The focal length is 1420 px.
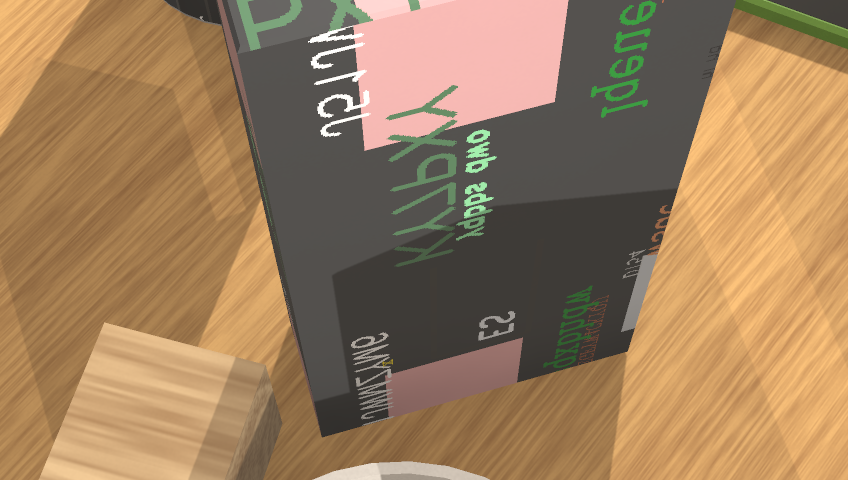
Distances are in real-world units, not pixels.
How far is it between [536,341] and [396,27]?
6.09 inches

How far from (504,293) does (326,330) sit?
0.043 metres

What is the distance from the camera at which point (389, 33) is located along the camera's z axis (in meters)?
0.228

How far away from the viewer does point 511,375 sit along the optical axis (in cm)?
38.2

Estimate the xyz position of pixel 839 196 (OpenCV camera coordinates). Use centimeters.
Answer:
(12.2, -1.3, 41.5)

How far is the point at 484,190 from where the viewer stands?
0.934ft

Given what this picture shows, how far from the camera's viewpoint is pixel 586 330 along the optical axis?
36.9 centimetres

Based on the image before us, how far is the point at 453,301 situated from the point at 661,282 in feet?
0.316

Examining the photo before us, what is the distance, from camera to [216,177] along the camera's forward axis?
420 mm

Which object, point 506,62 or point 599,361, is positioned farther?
point 599,361

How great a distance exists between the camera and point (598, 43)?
0.249m

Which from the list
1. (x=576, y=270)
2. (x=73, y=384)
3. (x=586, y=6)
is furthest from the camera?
(x=73, y=384)

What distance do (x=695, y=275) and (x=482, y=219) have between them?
12.7cm

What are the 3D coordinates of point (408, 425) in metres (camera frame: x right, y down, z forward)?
(-0.004, 0.050, 0.384)

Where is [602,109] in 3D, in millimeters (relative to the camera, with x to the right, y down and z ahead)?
(34, -25, 270)

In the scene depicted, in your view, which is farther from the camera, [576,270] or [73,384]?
[73,384]

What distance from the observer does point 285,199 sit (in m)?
0.265

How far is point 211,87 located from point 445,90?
0.200m

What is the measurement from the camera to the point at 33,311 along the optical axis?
401 mm

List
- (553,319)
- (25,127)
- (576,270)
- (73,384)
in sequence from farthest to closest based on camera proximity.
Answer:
(25,127) → (73,384) → (553,319) → (576,270)

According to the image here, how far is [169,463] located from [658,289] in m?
0.148

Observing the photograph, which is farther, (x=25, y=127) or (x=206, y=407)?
(x=25, y=127)

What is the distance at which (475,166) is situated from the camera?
0.902ft
